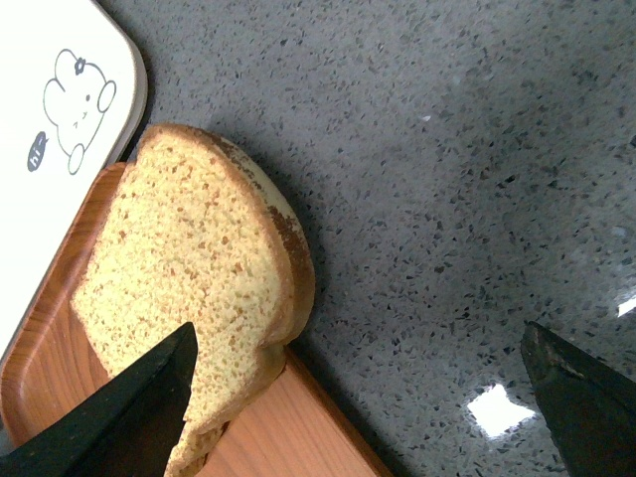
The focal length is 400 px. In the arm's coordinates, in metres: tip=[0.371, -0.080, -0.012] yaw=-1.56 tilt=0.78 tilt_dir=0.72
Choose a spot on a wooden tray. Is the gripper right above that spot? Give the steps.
Wooden tray: at (290, 434)
Going straight down, the gripper lands at: (414, 310)
Error right in the picture ≈ -0.053 m
Error up in the picture ≈ -0.056 m
Picture right, in the arm's axes = (cos(yaw), sin(yaw)) = (cos(-1.56), sin(-1.56)) = (0.011, -1.000)
Picture up, in the arm's axes = (-sin(yaw), cos(yaw)) = (1.000, 0.011)
Move = error right × picture right + error up × picture up = -0.053 × (0.011, -1.000) + (-0.056) × (1.000, 0.011) = (-0.057, 0.052) m
Goal = tip + move = (0.371, -0.080) + (-0.057, 0.052) = (0.314, -0.028) m
Distance to move = √((-0.057)² + 0.052²) = 0.077 m
Lined up (within 0.02 m)? 0.077 ≥ 0.02, so no
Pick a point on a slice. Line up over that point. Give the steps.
Slice: at (202, 245)
Going straight down, the gripper lands at: (414, 310)
Error right in the picture ≈ -0.068 m
Error up in the picture ≈ 0.023 m
Picture right, in the arm's axes = (cos(yaw), sin(yaw)) = (cos(-1.56), sin(-1.56)) = (0.011, -1.000)
Picture up, in the arm's axes = (-sin(yaw), cos(yaw)) = (1.000, 0.011)
Move = error right × picture right + error up × picture up = -0.068 × (0.011, -1.000) + 0.023 × (1.000, 0.011) = (0.022, 0.068) m
Goal = tip + move = (0.371, -0.080) + (0.022, 0.068) = (0.393, -0.012) m
Distance to move = √(0.022² + 0.068²) = 0.071 m
Lined up already (within 0.02 m)? 0.071 ≥ 0.02, so no
